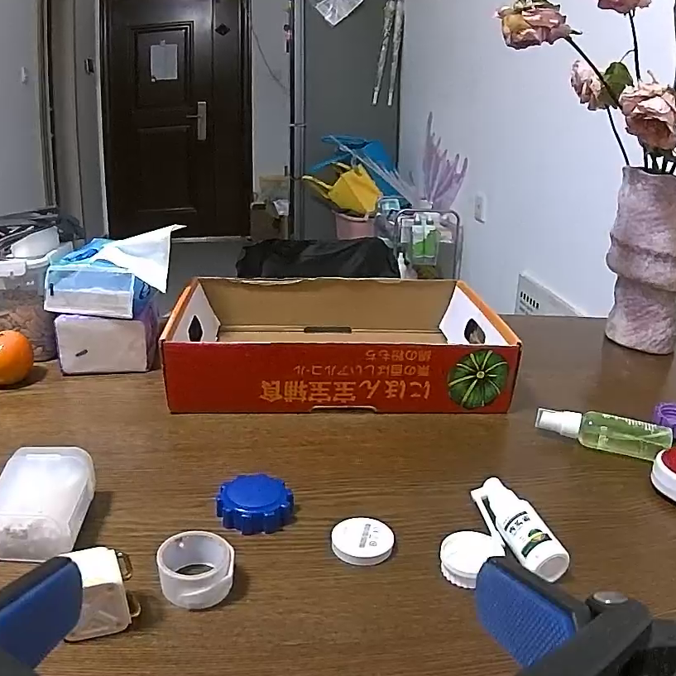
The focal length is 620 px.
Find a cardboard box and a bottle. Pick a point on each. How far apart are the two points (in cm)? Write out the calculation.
Cardboard box: pixel (272, 348), depth ≈ 52.6 cm
Bottle: pixel (598, 430), depth ≈ 48.9 cm
Difference in the image plane ≈ 29.2 cm
Depth difference = 52.6 - 48.9 = 3.7 cm
Total distance = √(difference in the image plane² + depth difference²) = √(29.2² + 3.7²) = 29.4 cm
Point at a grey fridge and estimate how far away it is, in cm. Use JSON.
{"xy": [332, 61], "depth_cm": 275.8}
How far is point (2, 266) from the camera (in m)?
0.619
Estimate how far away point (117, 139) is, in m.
4.384
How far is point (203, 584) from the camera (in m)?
0.336
